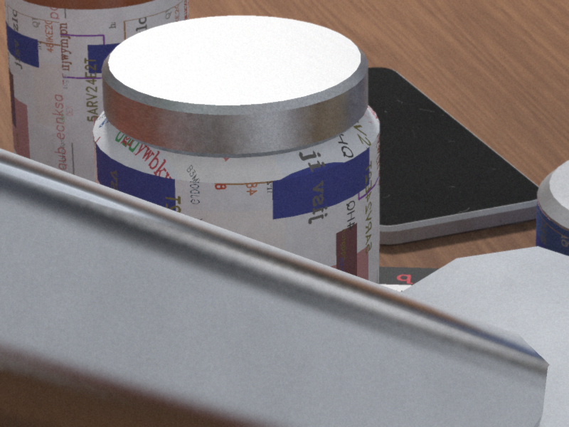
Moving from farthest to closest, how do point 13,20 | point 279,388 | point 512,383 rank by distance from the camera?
point 13,20, point 512,383, point 279,388

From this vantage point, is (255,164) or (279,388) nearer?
(279,388)

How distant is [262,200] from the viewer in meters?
0.655

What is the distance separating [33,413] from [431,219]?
1.475 feet

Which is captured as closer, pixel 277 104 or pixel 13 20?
pixel 277 104

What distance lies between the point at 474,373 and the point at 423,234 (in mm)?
388

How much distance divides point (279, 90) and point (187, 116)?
0.087 ft

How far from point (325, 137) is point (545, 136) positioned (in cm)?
34.2

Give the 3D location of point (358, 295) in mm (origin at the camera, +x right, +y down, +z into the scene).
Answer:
(15, 17, 508)

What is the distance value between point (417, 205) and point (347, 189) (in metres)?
0.244

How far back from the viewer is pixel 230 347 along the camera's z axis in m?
0.479

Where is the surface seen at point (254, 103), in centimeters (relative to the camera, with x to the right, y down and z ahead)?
(-0.8, -2.9, 64.9)

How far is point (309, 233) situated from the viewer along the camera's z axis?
2.178 ft

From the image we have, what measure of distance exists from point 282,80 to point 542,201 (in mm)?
211

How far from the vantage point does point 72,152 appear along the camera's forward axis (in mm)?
818

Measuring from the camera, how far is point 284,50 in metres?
0.685

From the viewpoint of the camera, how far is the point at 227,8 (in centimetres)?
113.3

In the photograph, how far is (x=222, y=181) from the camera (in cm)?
65.3

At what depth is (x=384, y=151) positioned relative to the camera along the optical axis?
0.956 m

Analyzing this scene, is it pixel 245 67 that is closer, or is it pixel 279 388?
pixel 279 388

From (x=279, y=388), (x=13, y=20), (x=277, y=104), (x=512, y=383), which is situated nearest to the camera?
(x=279, y=388)

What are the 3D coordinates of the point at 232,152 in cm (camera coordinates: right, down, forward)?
(-1.3, -1.6, 65.2)

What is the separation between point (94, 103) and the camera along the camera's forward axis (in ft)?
2.657
